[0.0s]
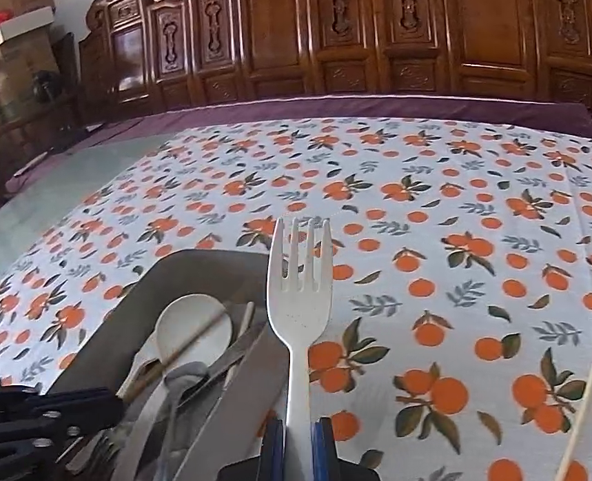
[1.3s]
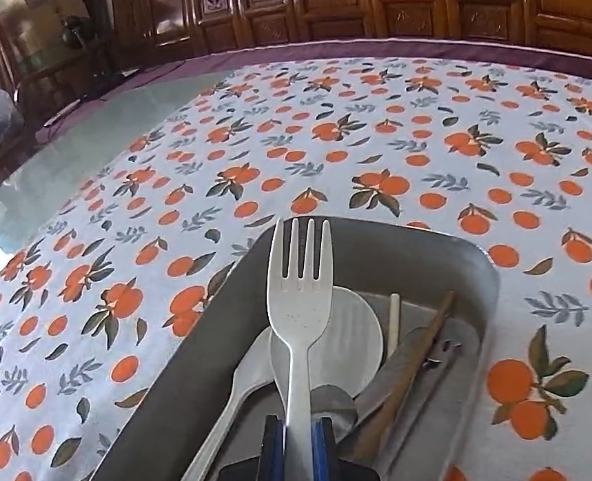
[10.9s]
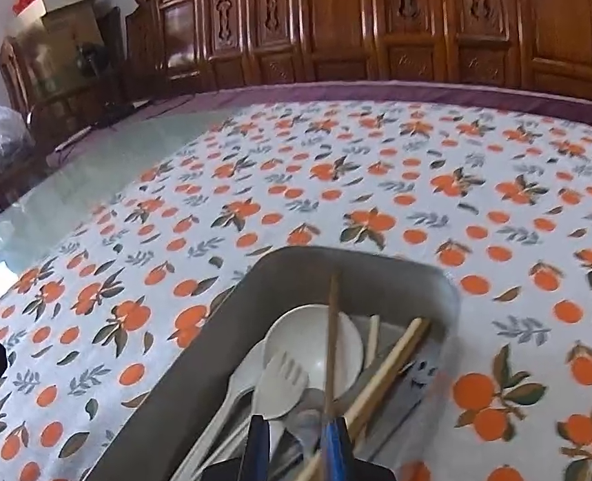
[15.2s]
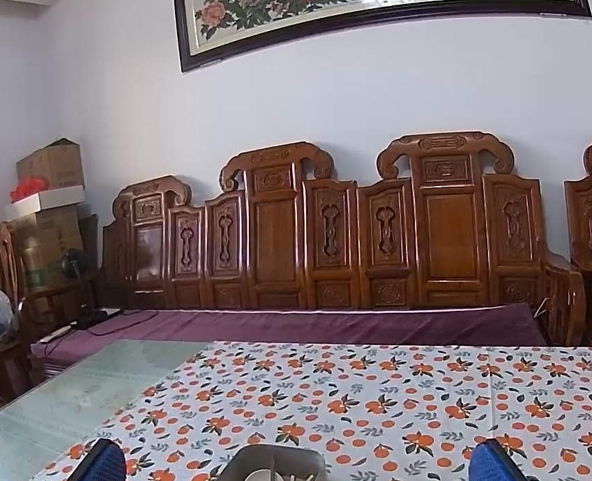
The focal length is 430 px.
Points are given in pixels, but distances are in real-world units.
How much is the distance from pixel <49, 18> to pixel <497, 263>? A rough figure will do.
About 3086 mm.
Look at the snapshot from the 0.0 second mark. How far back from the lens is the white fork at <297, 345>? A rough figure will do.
Estimated at 147 mm.
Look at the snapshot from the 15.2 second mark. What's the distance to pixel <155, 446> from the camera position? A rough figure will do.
Roughly 621 mm from the viewpoint.
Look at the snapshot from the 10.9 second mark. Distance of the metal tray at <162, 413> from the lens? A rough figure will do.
It's 192 mm away.
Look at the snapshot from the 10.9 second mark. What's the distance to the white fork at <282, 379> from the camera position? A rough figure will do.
Roughly 220 mm.
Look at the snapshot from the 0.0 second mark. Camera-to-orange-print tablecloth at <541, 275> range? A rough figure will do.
The depth is 310 mm.
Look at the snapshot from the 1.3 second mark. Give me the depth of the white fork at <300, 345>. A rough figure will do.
About 147 mm.
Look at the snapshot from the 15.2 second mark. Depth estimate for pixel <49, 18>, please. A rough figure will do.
2316 mm from the camera.
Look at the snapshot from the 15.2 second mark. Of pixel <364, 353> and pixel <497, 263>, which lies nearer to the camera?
Pixel <364, 353> is closer.
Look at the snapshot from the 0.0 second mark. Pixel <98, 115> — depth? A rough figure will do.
It's roughly 1868 mm from the lens.
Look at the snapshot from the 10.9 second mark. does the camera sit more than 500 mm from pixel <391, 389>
No
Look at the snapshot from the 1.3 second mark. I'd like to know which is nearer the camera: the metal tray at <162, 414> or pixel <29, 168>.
The metal tray at <162, 414> is closer to the camera.
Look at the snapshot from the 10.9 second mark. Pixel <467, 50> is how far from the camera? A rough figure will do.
I'd say 1101 mm.
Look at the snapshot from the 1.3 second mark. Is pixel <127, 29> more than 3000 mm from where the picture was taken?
No
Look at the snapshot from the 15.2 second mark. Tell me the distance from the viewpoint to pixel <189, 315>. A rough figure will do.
The depth is 1789 mm.
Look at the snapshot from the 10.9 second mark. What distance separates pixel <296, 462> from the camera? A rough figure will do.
Approximately 189 mm.
